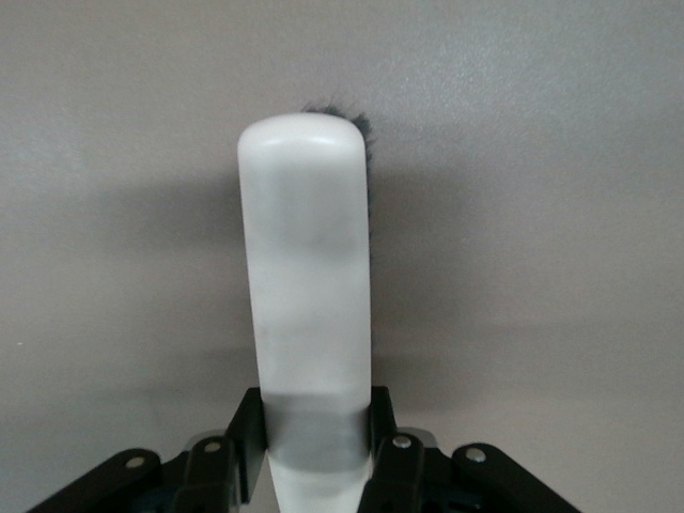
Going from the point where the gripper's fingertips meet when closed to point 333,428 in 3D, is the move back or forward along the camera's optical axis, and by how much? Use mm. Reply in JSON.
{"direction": "back", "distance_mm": 29}

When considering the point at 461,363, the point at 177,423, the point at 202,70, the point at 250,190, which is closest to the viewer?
the point at 250,190

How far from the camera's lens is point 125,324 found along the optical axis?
0.624 ft

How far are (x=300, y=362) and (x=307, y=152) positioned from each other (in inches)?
2.52

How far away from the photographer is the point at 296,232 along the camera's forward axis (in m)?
0.121

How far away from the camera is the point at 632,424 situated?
179mm

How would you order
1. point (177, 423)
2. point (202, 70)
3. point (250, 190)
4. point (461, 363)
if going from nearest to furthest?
point (250, 190)
point (202, 70)
point (461, 363)
point (177, 423)

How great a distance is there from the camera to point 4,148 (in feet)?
0.572

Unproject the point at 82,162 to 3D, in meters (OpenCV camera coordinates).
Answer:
(-0.110, -0.040, 0.173)

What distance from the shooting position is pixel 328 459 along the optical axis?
0.448 feet

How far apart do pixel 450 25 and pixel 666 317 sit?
0.144m

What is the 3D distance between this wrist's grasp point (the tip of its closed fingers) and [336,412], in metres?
0.033

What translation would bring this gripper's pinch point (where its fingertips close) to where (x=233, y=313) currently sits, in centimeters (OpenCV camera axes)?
(-3.8, -3.5, 2.0)

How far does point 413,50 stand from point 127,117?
0.116m

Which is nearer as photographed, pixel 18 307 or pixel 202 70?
pixel 202 70

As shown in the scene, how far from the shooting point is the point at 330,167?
0.120 m

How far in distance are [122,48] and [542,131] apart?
16.4cm

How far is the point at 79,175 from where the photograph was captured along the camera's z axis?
0.174 meters

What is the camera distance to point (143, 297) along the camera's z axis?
186 millimetres

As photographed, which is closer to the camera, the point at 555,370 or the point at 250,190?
the point at 250,190

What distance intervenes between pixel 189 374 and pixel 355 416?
9.5 cm

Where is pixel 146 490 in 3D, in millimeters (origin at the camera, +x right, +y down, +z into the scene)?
(-50, 59, 104)

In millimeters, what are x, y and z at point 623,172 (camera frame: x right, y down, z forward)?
(105, -32, 154)

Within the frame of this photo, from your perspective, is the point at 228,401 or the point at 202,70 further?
the point at 228,401

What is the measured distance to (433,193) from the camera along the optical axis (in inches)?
6.40

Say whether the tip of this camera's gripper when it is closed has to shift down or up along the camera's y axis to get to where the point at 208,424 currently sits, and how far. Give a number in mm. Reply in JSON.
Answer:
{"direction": "down", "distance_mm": 21}

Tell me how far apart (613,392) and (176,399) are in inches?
7.79
